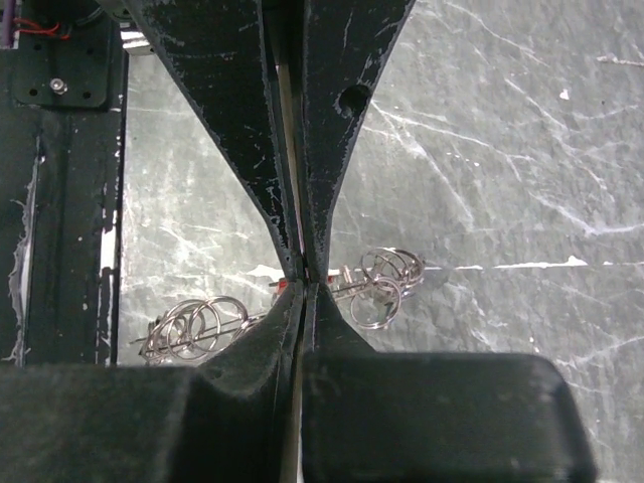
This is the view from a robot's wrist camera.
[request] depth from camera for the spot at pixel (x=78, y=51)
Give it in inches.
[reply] 14.4
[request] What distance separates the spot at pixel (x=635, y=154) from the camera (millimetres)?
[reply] 458
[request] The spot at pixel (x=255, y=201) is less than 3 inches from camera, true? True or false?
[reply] False
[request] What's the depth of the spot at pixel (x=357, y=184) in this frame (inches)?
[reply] 15.7
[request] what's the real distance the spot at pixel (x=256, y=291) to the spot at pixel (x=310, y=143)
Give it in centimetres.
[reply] 27.6
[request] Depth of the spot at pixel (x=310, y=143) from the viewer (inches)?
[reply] 4.1
